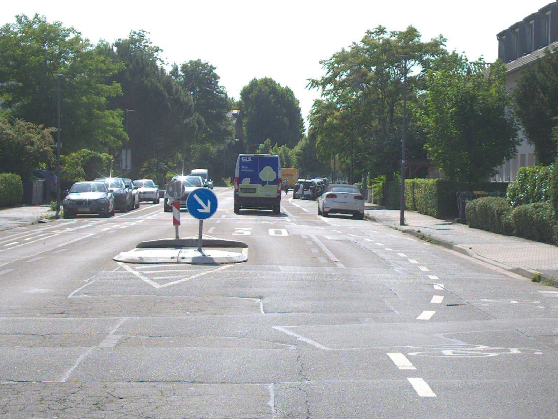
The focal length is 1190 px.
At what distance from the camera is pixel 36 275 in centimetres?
1863

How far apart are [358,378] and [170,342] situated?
8.35ft

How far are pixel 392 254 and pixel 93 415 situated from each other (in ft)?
55.7

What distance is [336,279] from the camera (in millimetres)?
17979

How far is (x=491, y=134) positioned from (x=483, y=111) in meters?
0.99

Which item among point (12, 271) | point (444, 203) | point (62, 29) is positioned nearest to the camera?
point (12, 271)

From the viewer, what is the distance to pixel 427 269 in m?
20.6

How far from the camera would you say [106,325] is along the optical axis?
39.7 ft

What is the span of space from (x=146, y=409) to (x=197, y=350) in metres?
2.45

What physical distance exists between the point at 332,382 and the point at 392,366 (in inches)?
37.6

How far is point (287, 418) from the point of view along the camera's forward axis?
7.76 meters

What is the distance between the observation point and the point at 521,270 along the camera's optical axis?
21.7 meters

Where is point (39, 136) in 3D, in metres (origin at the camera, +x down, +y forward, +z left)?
(-3.61, 59.40, 11.89)

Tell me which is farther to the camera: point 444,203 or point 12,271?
point 444,203

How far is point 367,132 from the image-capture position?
68.6 metres

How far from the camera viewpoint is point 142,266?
20097 mm

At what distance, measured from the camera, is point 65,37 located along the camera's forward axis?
2765 inches

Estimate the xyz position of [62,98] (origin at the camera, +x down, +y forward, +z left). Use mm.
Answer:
(-6364, 69110, 12513)

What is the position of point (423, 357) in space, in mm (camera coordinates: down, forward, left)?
(1264, 10258, -1247)

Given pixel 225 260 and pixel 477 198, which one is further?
pixel 477 198

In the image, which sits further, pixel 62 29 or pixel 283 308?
pixel 62 29

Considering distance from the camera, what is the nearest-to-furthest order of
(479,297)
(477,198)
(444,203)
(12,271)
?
(479,297) < (12,271) < (477,198) < (444,203)

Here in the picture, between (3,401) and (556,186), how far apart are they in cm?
2594
